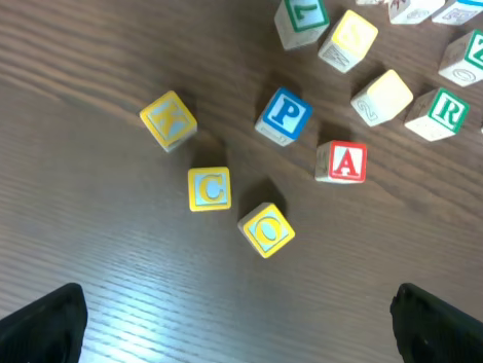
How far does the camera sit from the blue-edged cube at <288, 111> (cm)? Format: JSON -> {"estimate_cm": 24.8}
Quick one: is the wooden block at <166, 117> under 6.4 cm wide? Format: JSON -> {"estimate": true}
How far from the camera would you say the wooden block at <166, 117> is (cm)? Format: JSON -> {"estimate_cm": 23.6}
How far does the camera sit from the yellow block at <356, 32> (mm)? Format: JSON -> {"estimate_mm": 257}
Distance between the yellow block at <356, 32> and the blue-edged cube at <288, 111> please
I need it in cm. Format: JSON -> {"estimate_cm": 8.4}
